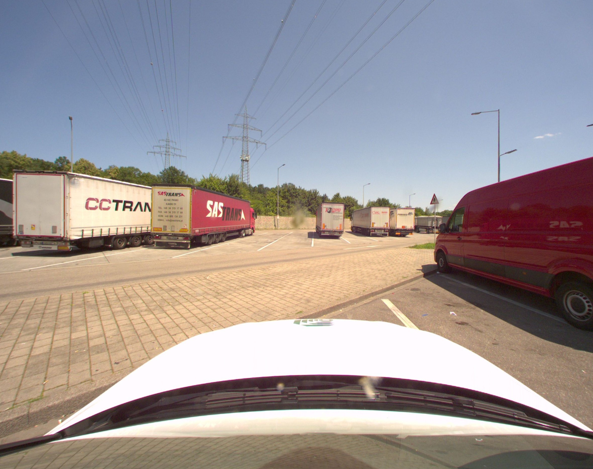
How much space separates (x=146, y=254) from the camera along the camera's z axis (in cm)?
1373

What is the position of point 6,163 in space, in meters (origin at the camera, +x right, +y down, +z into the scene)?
(-93.83, -22.74, 83.80)

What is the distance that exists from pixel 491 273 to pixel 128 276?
9872 millimetres

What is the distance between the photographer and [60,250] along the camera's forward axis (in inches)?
488

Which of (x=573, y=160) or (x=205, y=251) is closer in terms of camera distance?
(x=573, y=160)

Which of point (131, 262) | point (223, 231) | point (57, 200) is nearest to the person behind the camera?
point (131, 262)

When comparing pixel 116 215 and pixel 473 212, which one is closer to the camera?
pixel 473 212

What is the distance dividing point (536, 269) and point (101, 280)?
10.3 metres

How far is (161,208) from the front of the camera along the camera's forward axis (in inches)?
612

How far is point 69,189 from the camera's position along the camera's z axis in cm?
1206

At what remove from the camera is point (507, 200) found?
491 centimetres

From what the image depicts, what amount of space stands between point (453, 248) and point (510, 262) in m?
2.33

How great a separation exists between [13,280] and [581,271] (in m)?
13.0

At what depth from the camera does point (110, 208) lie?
14.4m

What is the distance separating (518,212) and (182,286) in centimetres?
737

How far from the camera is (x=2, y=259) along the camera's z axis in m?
11.8

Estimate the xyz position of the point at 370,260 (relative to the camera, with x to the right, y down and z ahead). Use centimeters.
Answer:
(306, 103, 981)

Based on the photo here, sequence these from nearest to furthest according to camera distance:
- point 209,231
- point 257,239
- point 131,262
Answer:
point 131,262 → point 209,231 → point 257,239

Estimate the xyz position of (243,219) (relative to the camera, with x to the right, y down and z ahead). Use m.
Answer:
(-5.56, -1.57, 26.21)

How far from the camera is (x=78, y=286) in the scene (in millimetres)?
6497

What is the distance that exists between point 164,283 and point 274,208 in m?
46.7

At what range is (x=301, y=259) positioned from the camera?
35.5 ft

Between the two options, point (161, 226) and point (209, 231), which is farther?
point (209, 231)
